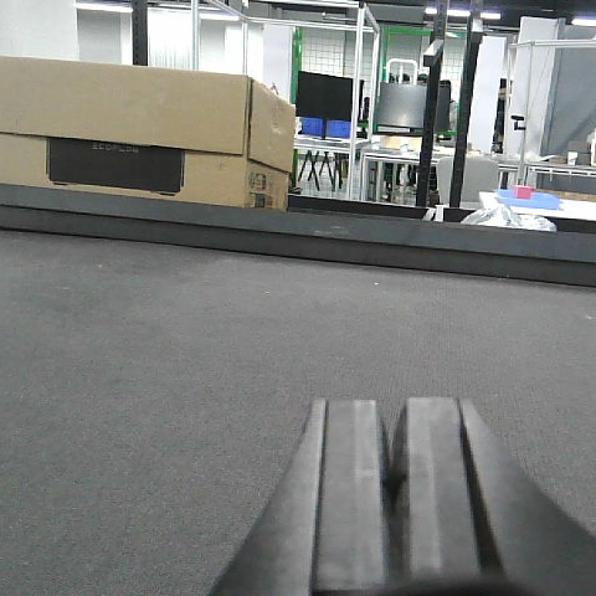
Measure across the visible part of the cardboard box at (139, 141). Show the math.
Actual size: about 20.3 cm
Edges: (135, 195), (146, 69)
Size in pixels = sqrt((146 - 135)^2 + (195 - 69)^2) = 126 px
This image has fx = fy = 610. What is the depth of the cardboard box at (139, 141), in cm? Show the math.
Distance from the camera = focal length * actual size / size in pixels = 610 * 20.3 / 126 = 98.3 cm
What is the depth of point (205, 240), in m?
1.02
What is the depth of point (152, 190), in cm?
102.7
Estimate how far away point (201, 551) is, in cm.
33.2
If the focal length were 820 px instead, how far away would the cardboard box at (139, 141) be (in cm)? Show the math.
Distance from the camera = focal length * actual size / size in pixels = 820 * 20.3 / 126 = 132.1 cm
